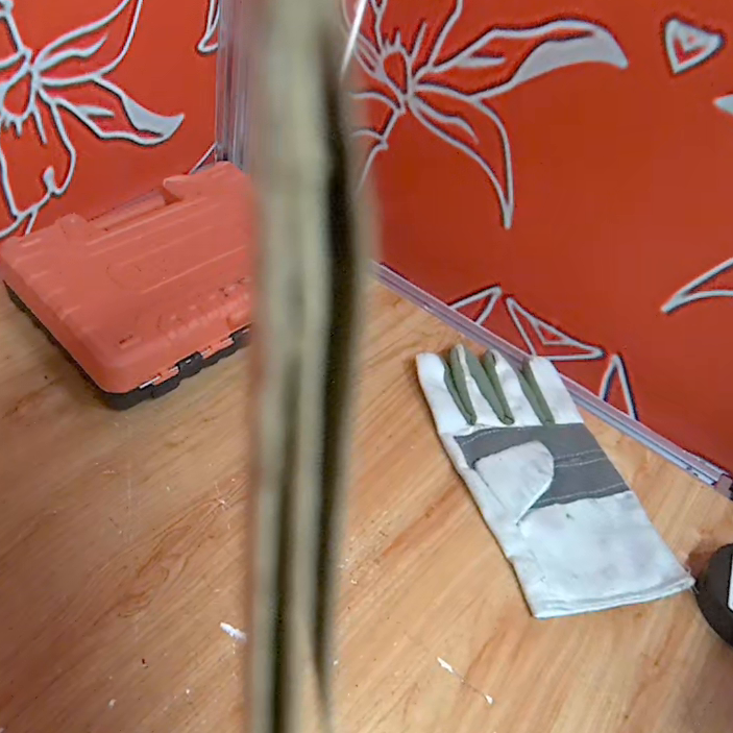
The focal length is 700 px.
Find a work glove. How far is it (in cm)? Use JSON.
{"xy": [567, 519], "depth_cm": 55.2}
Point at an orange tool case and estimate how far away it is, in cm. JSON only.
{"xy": [137, 281], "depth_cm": 60.5}
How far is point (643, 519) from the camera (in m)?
0.558
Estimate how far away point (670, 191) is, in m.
0.587
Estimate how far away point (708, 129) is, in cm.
54.7
